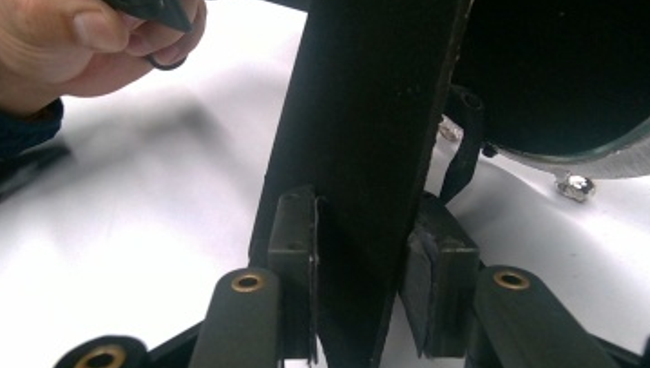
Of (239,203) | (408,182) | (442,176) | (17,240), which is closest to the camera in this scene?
(408,182)

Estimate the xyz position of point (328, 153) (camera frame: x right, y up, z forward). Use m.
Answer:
(0.001, 0.008, 0.099)

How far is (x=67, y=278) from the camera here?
0.623 ft

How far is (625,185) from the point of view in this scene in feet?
0.478

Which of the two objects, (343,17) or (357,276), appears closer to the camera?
(357,276)

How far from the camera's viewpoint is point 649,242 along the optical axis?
0.427 ft

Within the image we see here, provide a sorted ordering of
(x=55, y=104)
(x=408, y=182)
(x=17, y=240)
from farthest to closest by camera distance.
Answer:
(x=55, y=104)
(x=17, y=240)
(x=408, y=182)

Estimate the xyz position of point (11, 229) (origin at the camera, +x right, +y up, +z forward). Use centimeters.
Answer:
(-18.3, -2.6, 22.6)

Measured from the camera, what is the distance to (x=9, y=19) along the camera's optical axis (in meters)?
0.154

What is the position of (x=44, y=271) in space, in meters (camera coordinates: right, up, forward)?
(-0.143, -0.044, 0.197)

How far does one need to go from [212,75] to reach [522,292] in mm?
269

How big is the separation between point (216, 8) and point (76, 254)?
264 millimetres

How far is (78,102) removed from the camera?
1.032 ft

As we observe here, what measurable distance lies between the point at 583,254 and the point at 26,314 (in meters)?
0.236

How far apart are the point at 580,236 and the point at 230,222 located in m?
0.143

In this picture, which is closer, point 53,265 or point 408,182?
point 408,182

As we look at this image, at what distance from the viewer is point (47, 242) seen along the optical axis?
21.1 centimetres

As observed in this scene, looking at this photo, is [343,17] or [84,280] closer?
[343,17]

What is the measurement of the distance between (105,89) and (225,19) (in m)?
0.155

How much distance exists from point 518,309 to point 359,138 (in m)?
0.048

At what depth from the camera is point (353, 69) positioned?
0.101m

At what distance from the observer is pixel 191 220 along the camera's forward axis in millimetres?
194

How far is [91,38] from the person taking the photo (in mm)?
140
